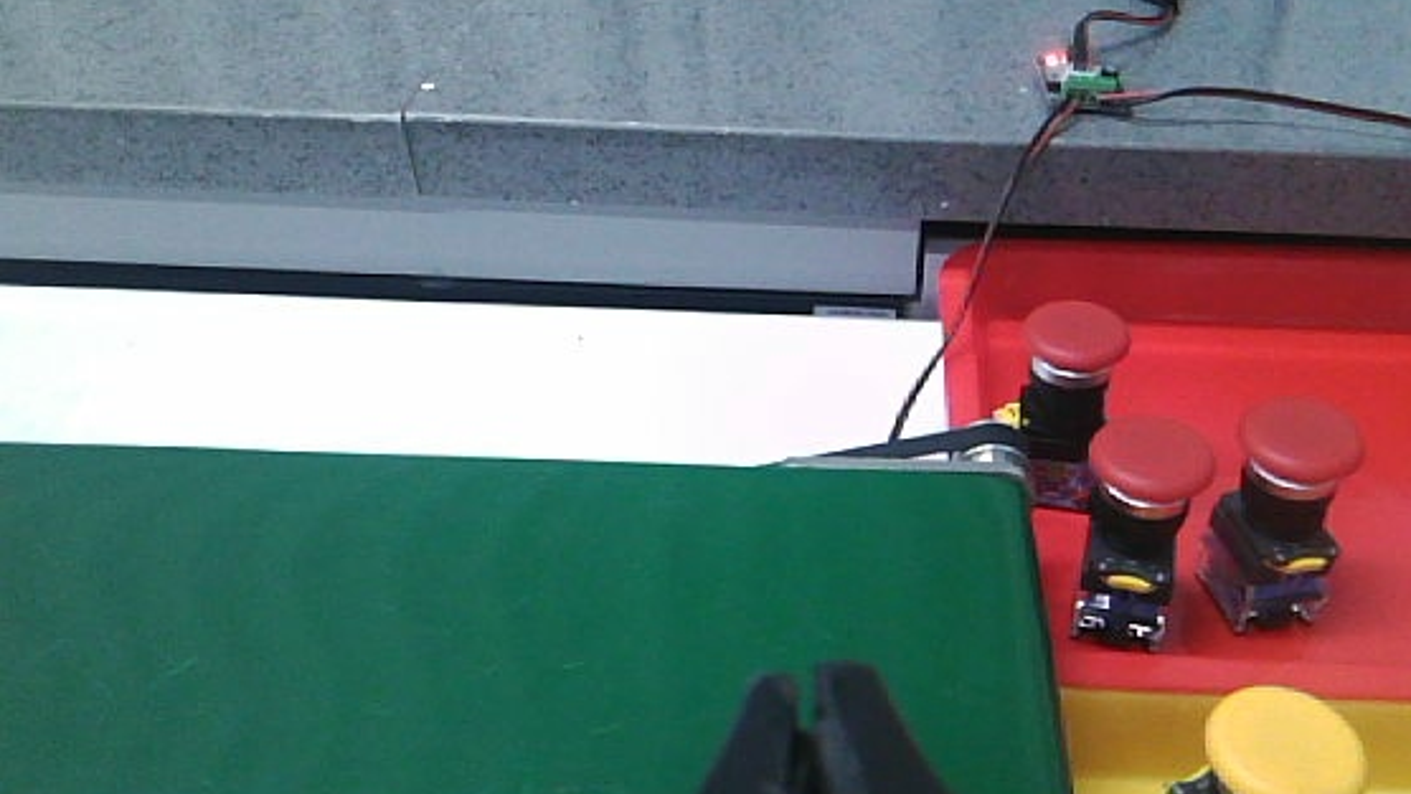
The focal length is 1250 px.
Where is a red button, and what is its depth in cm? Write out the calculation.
Pixel: (1148, 457)
Edges: (1089, 460), (1214, 460)
Apparent size = 1214 − 1089 = 125 px
True size ≈ 3.7 cm
Distance from the camera = focal length × true size / apparent size = 1250 × 3.7 / 125 = 37.0 cm
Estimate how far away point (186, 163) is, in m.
0.54
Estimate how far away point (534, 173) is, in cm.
53.2
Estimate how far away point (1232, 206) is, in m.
0.52
